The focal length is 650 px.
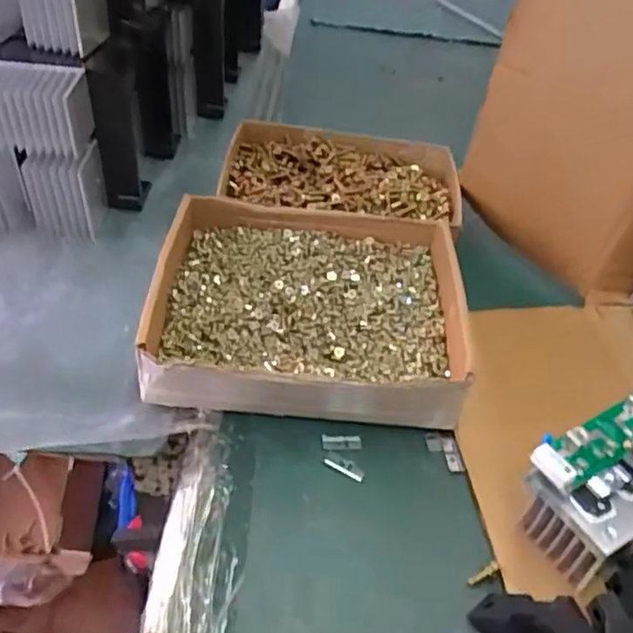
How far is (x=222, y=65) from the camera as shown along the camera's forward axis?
0.783m

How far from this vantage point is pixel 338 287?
50.1 cm

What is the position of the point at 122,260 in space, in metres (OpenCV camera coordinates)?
(-0.163, -0.047, 0.542)

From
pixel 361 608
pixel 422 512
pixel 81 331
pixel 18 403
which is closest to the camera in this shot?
pixel 361 608

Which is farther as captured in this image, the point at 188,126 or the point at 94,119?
the point at 188,126

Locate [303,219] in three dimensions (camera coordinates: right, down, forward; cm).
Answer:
(-1.0, -7.9, 52.8)

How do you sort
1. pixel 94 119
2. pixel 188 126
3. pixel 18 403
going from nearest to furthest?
pixel 18 403 < pixel 94 119 < pixel 188 126

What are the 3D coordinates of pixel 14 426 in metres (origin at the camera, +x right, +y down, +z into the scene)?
(-0.195, 0.071, 0.415)

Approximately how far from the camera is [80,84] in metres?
0.528

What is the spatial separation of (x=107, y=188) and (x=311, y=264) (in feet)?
0.726

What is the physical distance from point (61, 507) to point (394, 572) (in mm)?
516

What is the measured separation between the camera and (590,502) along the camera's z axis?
1.123 feet

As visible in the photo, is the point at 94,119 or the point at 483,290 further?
the point at 483,290

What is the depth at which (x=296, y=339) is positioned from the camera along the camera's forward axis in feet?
1.532

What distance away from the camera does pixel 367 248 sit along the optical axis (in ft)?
1.721

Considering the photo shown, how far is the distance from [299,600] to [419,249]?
11.42 inches

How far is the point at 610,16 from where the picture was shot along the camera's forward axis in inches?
15.35

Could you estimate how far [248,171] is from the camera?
601 mm

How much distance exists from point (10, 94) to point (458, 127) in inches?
28.14

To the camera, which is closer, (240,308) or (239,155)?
(240,308)

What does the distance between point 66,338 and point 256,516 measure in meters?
0.202

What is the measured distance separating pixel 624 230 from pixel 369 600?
13.22 inches

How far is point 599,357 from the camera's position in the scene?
54.1cm
